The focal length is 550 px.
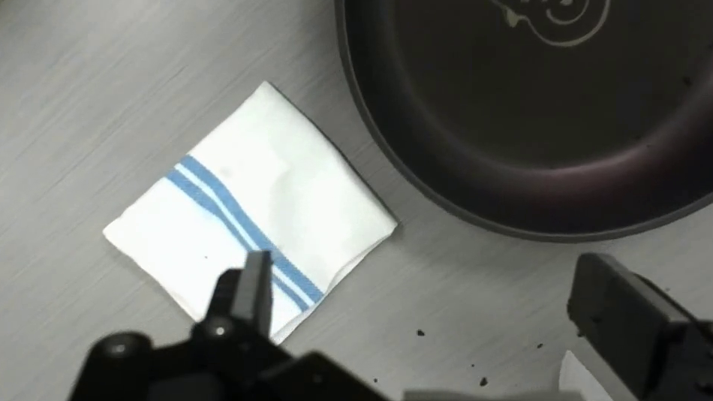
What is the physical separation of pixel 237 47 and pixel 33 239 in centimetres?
21.6

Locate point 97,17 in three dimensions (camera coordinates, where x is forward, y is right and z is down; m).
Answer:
(0.363, -0.175, -0.124)

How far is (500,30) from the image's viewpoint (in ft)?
1.239

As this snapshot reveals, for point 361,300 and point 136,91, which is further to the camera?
point 361,300

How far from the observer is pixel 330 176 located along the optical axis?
0.405m

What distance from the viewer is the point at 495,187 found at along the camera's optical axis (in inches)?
15.55

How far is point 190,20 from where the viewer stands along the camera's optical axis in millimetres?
370

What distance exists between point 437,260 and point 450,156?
8.8 centimetres

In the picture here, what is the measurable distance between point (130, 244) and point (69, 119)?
10.2cm

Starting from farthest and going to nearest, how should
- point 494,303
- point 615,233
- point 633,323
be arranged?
point 494,303, point 615,233, point 633,323

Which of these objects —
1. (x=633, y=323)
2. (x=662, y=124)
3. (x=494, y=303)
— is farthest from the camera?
(x=494, y=303)

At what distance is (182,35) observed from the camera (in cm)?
37.2

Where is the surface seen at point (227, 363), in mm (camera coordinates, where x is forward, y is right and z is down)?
(102, -24, 31)

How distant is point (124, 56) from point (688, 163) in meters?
0.393

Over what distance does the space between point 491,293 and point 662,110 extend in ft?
0.583

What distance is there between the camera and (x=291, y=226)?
1.366 ft

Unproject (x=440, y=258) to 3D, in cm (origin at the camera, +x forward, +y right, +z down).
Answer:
(43.3, 6.5, 4.5)

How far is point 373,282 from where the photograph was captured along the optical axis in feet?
1.433

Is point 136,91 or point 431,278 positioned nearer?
point 136,91

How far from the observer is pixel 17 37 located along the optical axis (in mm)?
362

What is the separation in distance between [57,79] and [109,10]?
6.2cm

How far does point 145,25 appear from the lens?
1.207 feet

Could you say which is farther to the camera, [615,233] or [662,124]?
[662,124]
